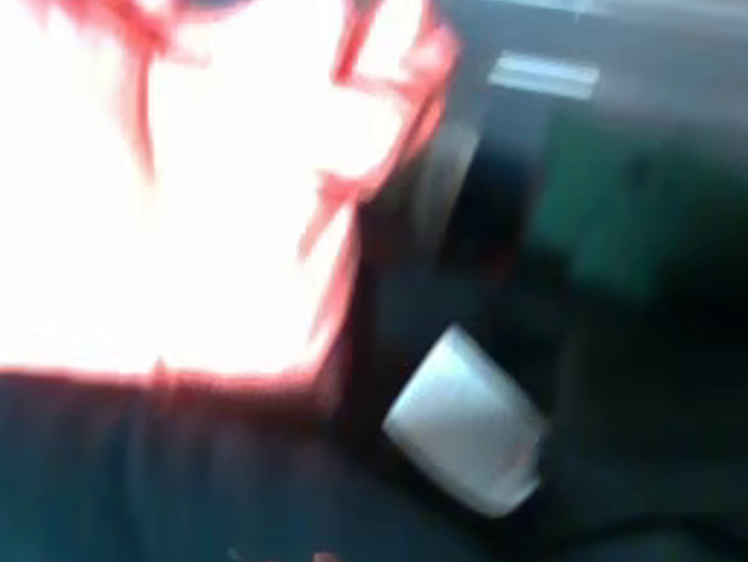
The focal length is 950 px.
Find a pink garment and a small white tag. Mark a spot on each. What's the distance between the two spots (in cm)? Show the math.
Pink garment: at (114, 149), depth: about 22.6 cm
Small white tag: at (464, 423), depth: about 19.8 cm
Offset across the image: about 10.0 cm
Depth offset = 22.6 - 19.8 = 2.8 cm
Straight-line distance = sqrt(offset across the image^2 + depth offset^2) = sqrt(10.0^2 + 2.8^2) = 10.4 cm
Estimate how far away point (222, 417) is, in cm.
22.4
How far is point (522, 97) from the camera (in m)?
0.27
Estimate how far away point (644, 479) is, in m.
0.19
